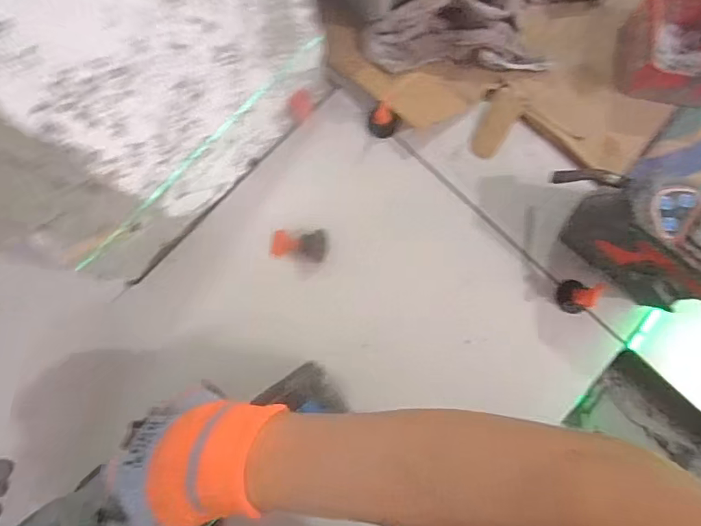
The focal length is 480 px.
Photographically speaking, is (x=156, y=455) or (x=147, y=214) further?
(x=147, y=214)

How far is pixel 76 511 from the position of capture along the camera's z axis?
413 mm

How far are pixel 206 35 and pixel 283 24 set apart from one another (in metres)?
0.077

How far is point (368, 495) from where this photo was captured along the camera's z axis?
10.21 inches

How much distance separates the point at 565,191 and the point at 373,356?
0.845 feet

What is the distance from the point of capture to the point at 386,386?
482 mm

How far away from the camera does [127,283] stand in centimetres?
48.0

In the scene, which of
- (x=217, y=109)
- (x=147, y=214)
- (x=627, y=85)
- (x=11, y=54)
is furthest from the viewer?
(x=627, y=85)

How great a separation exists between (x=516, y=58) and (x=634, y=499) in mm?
427

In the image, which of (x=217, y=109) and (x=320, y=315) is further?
(x=320, y=315)

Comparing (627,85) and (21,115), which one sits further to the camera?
(627,85)

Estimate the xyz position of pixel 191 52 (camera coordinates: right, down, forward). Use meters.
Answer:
(-0.098, -0.132, 0.295)

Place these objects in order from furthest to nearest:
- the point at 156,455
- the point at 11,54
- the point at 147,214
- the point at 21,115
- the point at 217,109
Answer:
the point at 147,214
the point at 217,109
the point at 156,455
the point at 21,115
the point at 11,54

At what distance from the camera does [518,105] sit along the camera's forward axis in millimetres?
482

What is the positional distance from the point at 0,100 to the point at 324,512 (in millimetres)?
255

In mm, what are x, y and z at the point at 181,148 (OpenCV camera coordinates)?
(-130, -89, 370)

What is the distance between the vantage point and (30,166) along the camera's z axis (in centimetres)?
26.5

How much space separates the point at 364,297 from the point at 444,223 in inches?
4.48

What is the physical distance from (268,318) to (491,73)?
0.343 meters

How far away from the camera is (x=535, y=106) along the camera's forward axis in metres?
0.482

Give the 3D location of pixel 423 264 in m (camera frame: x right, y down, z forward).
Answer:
(0.077, 0.000, 0.498)

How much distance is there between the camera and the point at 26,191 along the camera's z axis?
0.913 ft

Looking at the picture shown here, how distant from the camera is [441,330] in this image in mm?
486
